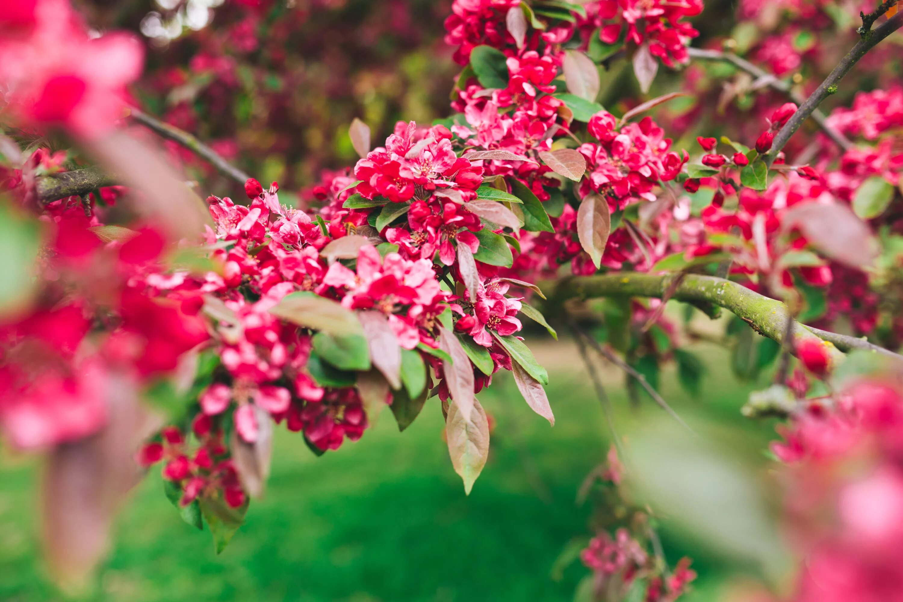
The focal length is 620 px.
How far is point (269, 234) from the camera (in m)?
0.42
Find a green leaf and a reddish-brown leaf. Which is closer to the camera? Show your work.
Green leaf: at (343, 351), depth ≈ 32.6 cm
Reddish-brown leaf: at (468, 442), depth ≈ 39.4 cm
Compare the depths: 32.6 < 39.4
Answer: green leaf
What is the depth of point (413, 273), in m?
0.36
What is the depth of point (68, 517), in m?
0.24
